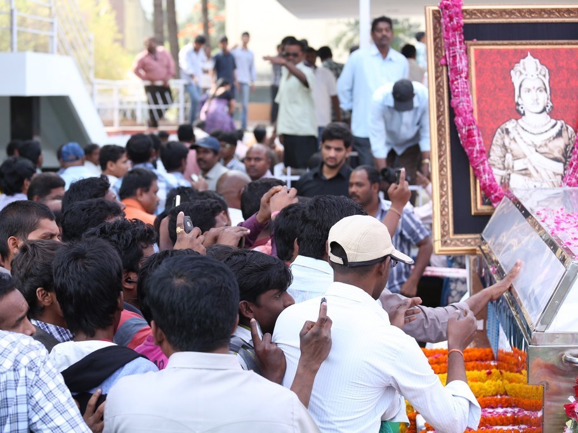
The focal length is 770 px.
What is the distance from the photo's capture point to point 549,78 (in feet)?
17.0

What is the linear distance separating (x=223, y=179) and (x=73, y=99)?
529 centimetres

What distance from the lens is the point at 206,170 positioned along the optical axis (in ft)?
24.8

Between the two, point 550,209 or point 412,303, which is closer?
point 412,303

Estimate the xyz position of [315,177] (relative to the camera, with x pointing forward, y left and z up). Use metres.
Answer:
(6.57, -0.22, 0.33)

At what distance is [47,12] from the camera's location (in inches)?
422

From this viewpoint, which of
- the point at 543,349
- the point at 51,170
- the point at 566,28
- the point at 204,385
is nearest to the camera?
the point at 204,385

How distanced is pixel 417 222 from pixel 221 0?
32.7m

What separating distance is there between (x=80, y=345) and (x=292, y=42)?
297 inches

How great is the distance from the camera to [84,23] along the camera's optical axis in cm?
1202

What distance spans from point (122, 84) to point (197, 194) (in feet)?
28.2

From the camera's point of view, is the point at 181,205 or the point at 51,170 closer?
the point at 181,205

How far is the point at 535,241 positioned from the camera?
12.8 feet

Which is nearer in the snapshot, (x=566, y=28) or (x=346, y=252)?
(x=346, y=252)

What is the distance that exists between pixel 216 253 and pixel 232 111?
29.6ft

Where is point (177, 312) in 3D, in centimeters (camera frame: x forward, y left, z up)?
(210, 31, -26)

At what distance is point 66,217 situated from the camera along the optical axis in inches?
164

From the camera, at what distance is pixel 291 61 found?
952cm

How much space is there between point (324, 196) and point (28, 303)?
131 centimetres

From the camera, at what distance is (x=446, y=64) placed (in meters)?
5.15

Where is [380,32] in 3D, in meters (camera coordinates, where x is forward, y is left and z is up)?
(8.13, -0.97, 1.95)

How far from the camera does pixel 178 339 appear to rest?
211 cm

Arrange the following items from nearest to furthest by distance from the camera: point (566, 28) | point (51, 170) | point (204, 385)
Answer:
point (204, 385) → point (566, 28) → point (51, 170)
